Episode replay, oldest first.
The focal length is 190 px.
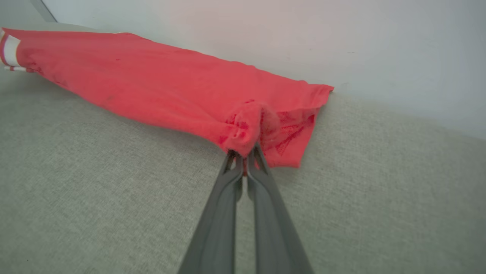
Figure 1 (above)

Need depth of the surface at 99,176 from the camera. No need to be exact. It's roughly 15 cm from the lens.
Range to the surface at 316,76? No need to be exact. About 39 cm from the camera.
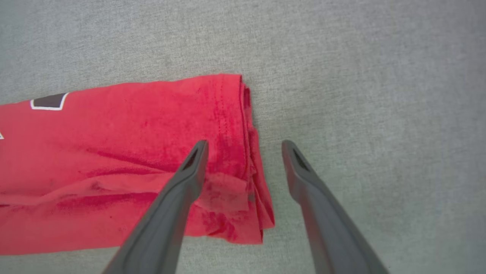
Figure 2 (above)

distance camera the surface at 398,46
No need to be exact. Around 13 cm.
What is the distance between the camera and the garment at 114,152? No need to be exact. I'd say 14 cm.
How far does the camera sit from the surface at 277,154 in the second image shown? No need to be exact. Roughly 14 cm from the viewpoint.
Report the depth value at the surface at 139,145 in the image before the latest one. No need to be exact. I'd say 17 cm.
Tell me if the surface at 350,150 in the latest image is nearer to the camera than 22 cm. yes
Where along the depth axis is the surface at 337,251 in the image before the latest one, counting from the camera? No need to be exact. Maybe 12 cm.
